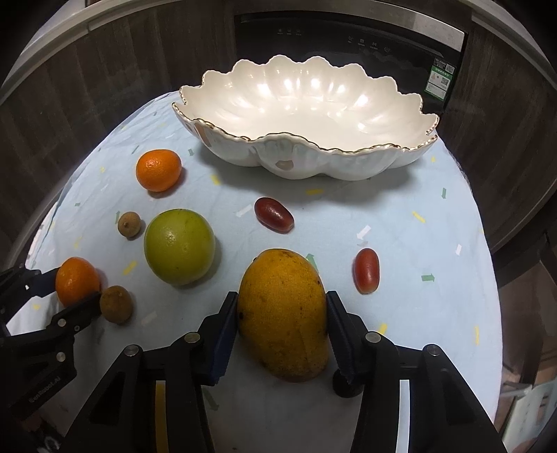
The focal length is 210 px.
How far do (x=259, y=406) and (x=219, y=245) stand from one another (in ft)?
0.375

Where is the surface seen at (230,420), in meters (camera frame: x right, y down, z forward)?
(-0.030, 0.107, 0.091)

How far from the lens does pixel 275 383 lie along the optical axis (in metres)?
0.105

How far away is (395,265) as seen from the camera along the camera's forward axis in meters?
0.142

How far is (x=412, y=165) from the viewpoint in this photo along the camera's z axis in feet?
0.659

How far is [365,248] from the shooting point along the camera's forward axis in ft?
0.460

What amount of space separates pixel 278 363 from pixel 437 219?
0.182 meters

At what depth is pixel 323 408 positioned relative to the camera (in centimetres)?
9.6

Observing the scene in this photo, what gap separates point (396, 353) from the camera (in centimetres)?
6.2

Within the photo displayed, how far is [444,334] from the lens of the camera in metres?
0.110

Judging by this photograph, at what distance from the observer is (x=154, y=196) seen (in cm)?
18.3

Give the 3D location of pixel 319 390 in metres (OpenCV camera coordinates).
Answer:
(0.022, 0.088, 0.102)

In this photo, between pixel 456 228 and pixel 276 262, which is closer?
pixel 276 262

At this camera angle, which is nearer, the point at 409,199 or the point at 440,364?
the point at 440,364

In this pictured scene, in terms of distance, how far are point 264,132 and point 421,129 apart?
0.174 metres

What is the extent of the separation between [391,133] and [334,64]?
315 millimetres

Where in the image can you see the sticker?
(440, 78)

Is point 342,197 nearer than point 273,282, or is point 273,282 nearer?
point 273,282
